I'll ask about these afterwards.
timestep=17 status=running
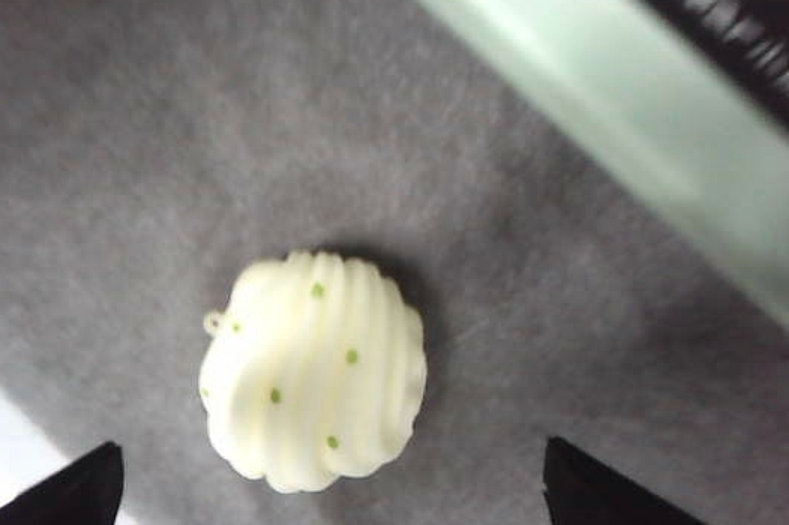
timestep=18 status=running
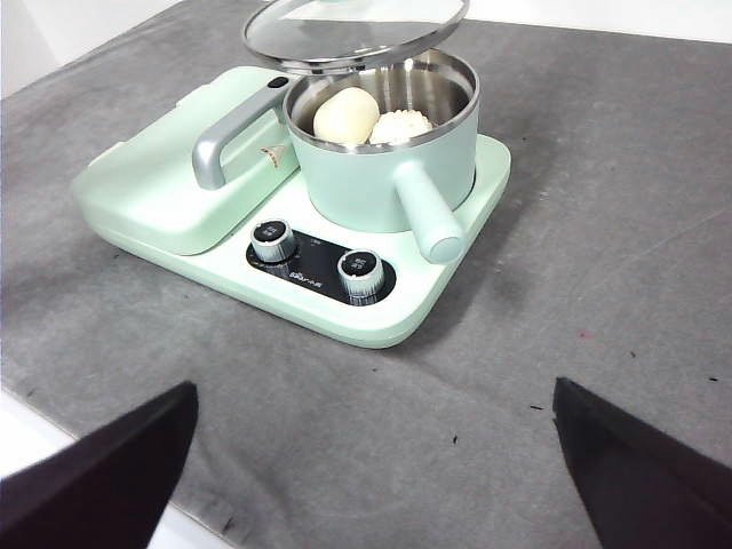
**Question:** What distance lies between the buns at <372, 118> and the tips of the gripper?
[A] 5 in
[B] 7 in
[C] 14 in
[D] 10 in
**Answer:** [C]

